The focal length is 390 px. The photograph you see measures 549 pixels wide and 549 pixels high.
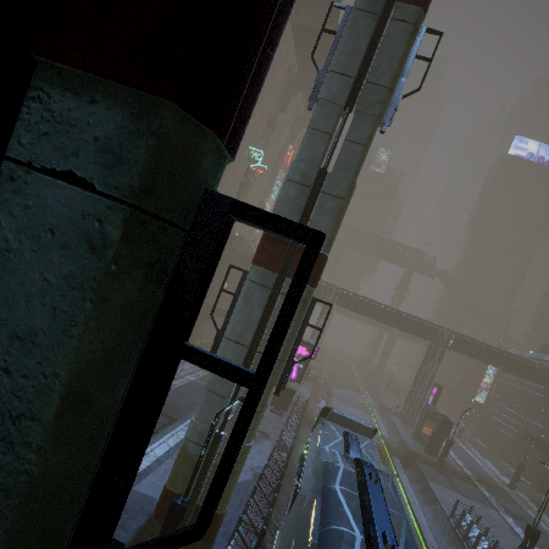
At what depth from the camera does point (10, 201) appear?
2058mm

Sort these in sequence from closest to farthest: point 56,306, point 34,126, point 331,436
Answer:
point 56,306 < point 34,126 < point 331,436

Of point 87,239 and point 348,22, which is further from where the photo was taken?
point 348,22

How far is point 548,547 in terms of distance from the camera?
23.0 metres

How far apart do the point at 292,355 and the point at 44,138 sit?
11.0 metres

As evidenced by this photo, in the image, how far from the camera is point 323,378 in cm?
5967

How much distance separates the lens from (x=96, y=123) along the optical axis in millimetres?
2029

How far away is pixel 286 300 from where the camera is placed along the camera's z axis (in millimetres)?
2125

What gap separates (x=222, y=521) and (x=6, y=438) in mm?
12786

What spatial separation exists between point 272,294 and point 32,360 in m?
10.4

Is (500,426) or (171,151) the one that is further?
(500,426)

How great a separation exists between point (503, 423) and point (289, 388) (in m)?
36.5

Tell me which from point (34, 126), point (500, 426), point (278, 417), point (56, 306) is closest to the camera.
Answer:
point (56, 306)

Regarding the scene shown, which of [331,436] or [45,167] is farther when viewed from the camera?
[331,436]

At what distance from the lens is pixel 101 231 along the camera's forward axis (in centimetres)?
196

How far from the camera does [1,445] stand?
75.5 inches

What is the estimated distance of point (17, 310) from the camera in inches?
78.2

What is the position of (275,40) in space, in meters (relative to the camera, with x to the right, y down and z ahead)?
(0.00, -1.35, 2.45)

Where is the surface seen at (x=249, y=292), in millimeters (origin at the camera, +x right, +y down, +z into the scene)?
(-806, 629, 12551)

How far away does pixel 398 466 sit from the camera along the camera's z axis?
28.8 meters

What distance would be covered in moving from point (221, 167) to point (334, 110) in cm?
1155

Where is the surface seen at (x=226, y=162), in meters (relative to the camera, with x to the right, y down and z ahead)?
(-0.29, -0.66, 2.47)

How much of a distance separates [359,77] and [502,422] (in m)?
52.2
